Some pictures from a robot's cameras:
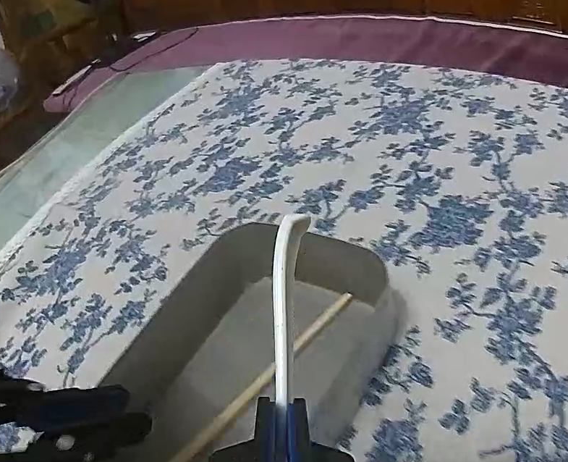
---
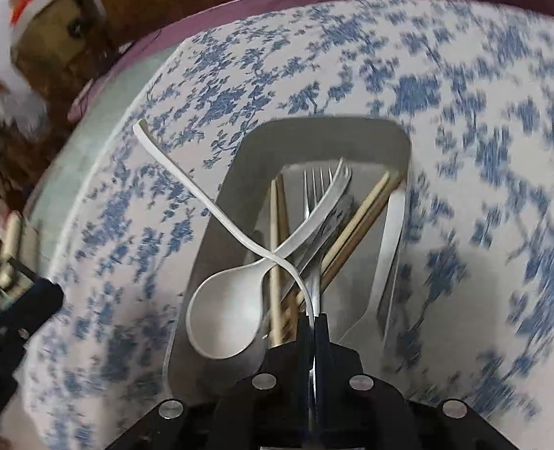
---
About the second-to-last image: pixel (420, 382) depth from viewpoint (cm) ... 24
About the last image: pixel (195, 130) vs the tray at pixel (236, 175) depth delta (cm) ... 13
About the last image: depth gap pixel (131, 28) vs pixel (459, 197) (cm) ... 105
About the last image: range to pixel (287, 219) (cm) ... 23
